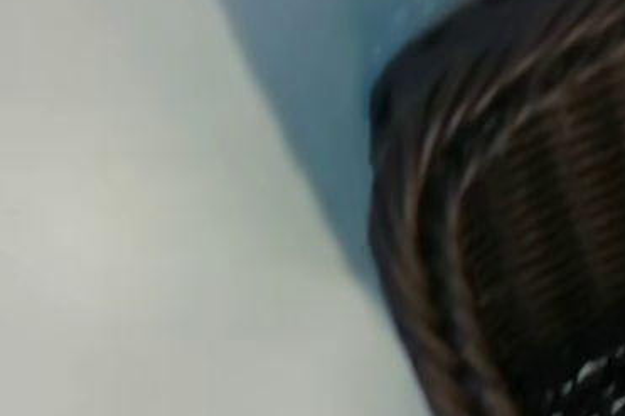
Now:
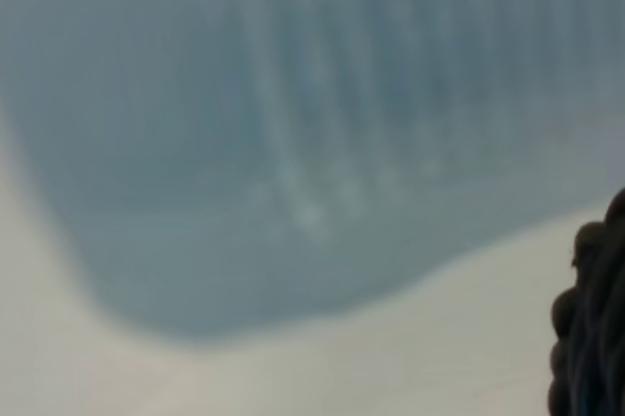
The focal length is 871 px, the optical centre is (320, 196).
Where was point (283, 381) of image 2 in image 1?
[265, 218]
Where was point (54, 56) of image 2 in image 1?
out of view
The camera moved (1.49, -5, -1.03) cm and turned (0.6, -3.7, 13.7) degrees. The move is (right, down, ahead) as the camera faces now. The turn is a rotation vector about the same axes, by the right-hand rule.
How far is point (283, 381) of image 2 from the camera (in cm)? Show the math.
Match in image 1: (265, 218)
Lens distortion: small
Without the rotation = (265, 218) rotated by (-0.6, 3.7, -13.7) degrees = (329, 233)
Disparity in y = 233 − 381 = -148 px
Pixels from centre = 233 − 196 = 37 px
Depth = (focal length × move down − pixels from centre × move ahead) / disparity = (871 × (-5) − 37 × (-1.03)) / (-148) = (-4355 − (-38.11)) / (-148) = -4316.89 / (-148) = 29.2 cm
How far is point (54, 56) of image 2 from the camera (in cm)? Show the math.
Match in image 1: out of view, so can't triangulate
Estimated depth ≈ 22.4 cm
